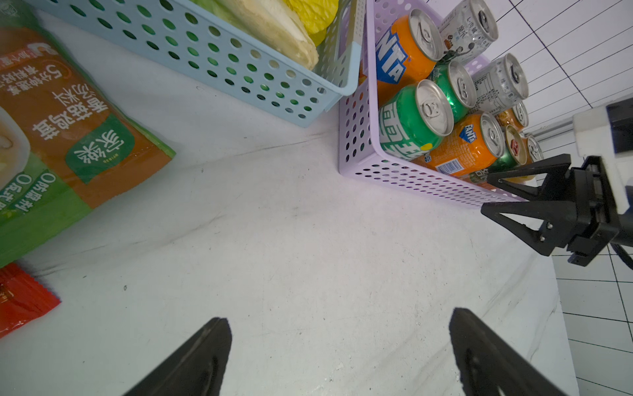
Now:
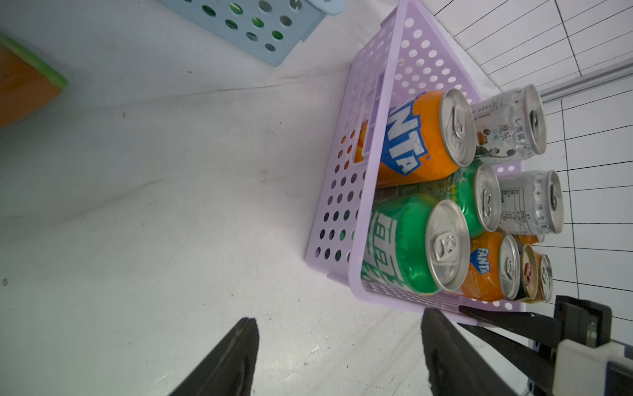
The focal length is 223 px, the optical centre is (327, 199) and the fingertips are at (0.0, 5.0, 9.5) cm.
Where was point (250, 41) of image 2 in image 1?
[288, 113]
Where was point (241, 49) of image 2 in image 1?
[281, 118]
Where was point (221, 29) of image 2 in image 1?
[268, 107]
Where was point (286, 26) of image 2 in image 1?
[314, 103]
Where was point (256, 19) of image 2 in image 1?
[293, 100]
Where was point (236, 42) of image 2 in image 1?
[278, 114]
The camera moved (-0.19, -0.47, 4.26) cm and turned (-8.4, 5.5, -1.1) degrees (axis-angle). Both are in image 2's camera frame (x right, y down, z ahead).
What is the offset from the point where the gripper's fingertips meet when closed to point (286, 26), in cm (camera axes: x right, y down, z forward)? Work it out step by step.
Match in image 1: (314, 103)
Lens distortion: small
With the camera's turn undone = (314, 103) rotated by (8.4, -5.5, 1.1) degrees = (293, 60)
Parallax in y = 60 − 26 = 34 px
Pixels from centre = 60 − 199 = -139 px
Depth = (focal length × move down − pixels from centre × move ahead) ÷ parallax = (223 × (-0.47) − (-139) × 4.26) ÷ 34 = (-104.81 − (-592.14)) ÷ 34 = 487.33 ÷ 34 = 14.3 cm
Right of the camera ≈ -2.6 cm
Down from the camera ≈ -10.4 cm
From the fingertips = (right, down, depth) − fingertips = (-2.6, -10.4, 14.3) − (0.0, 5.0, 9.5) = (-2.6, -15.4, 4.8) cm
Would the fingertips close on that exact spot? no
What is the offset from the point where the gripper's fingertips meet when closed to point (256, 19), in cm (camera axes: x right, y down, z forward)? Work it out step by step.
Match in image 1: (293, 100)
Lens distortion: small
With the camera's turn undone = (293, 100) rotated by (8.4, -5.5, 1.1) degrees = (269, 54)
Parallax in y = 54 − 19 = 35 px
Pixels from centre = 54 − 199 = -145 px
Depth = (focal length × move down − pixels from centre × move ahead) ÷ parallax = (223 × (-0.47) − (-145) × 4.26) ÷ 35 = (-104.81 − (-617.7)) ÷ 35 = 512.89 ÷ 35 = 14.7 cm
Right of the camera ≈ -4.7 cm
Down from the camera ≈ -11.2 cm
From the fingertips = (right, down, depth) − fingertips = (-4.7, -11.2, 14.7) − (0.0, 5.0, 9.5) = (-4.7, -16.2, 5.2) cm
Would the fingertips close on that exact spot? no
